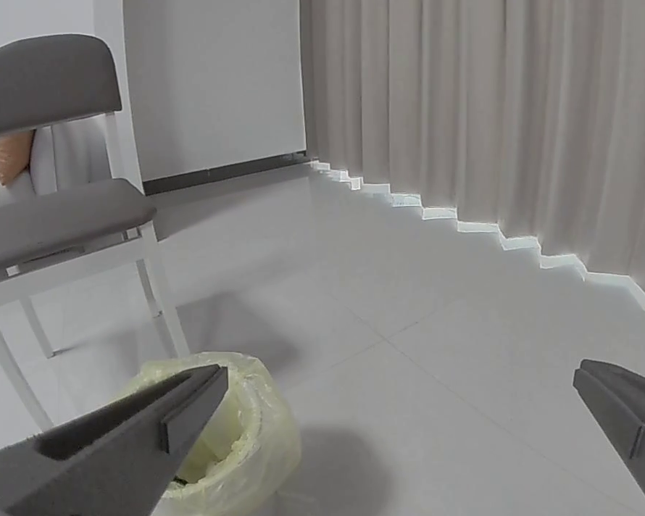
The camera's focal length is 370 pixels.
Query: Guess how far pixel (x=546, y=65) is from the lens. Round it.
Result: 98 cm.
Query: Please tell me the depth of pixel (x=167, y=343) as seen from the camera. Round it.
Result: 103 cm.
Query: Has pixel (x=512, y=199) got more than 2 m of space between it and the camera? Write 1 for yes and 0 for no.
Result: 0
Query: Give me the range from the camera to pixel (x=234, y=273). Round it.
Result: 134 cm.
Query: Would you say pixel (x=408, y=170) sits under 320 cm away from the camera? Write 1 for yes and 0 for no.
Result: 1
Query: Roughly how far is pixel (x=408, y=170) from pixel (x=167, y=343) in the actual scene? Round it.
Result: 128 cm.
